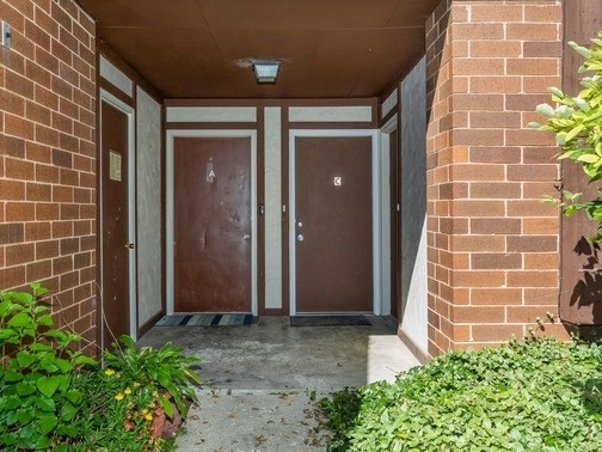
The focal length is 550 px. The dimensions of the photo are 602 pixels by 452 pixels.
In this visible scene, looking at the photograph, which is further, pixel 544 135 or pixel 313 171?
pixel 313 171

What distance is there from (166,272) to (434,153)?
3697 mm

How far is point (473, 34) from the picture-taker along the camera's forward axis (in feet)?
10.4

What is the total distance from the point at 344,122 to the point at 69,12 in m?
3.54

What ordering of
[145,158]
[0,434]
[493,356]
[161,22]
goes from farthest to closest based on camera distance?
[145,158] > [161,22] > [493,356] > [0,434]

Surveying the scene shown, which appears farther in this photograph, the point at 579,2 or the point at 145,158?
the point at 145,158

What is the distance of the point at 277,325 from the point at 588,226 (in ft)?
10.7

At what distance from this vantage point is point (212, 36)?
4.06m

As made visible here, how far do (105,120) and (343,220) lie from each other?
3004 mm

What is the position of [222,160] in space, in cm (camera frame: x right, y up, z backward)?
(-90, 75, -631)

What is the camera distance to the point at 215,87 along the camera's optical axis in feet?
18.9

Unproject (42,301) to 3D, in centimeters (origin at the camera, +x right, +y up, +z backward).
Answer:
(-139, -41, -295)

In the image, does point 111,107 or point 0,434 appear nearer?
point 0,434

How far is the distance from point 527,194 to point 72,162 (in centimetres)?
269

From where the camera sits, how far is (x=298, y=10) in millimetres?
3512

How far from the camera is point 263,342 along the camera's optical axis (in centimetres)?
472

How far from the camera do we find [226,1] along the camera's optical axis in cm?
336

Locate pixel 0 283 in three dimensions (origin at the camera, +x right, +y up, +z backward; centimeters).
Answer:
(-137, -26, -250)

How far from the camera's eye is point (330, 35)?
13.2 feet

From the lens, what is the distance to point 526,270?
3199 mm

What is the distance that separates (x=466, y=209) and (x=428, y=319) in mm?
1019

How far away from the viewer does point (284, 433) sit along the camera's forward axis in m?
2.87

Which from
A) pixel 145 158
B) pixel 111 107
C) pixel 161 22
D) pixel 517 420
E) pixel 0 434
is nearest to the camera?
pixel 0 434
